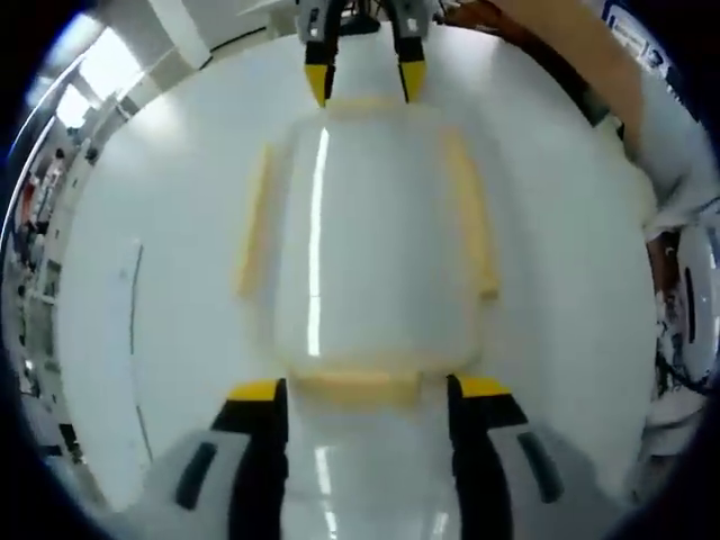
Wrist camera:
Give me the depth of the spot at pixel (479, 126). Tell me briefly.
From the lens, the spot at pixel (479, 126) is about 16.7 cm away.

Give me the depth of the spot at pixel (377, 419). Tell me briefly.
From the lens, the spot at pixel (377, 419) is about 11.8 cm away.

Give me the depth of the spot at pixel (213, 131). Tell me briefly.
From the lens, the spot at pixel (213, 131) is about 20.1 cm away.

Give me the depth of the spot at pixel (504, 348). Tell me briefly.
From the lens, the spot at pixel (504, 348) is about 12.1 cm away.

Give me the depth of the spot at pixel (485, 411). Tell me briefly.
From the lens, the spot at pixel (485, 411) is about 6.6 cm away.

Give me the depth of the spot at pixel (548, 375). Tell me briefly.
From the lens, the spot at pixel (548, 375) is about 11.2 cm away.

